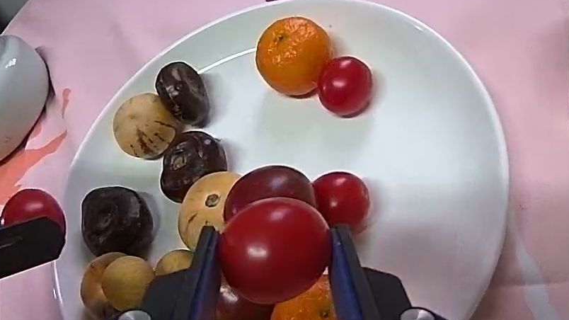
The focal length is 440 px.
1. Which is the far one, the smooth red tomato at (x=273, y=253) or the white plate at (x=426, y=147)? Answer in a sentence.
As for the smooth red tomato at (x=273, y=253) and the white plate at (x=426, y=147), the farther away is the white plate.
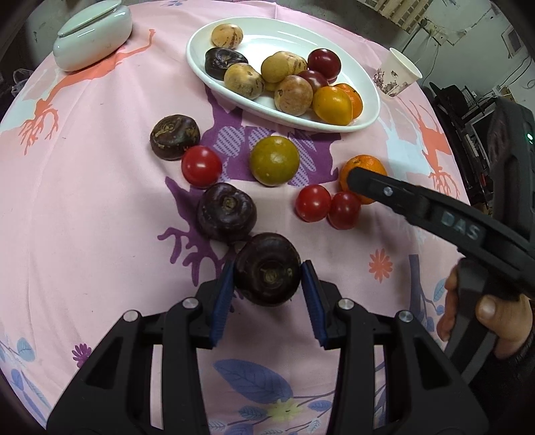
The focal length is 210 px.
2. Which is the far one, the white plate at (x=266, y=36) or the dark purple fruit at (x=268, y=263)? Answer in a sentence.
As for the white plate at (x=266, y=36) and the dark purple fruit at (x=268, y=263), the farther away is the white plate.
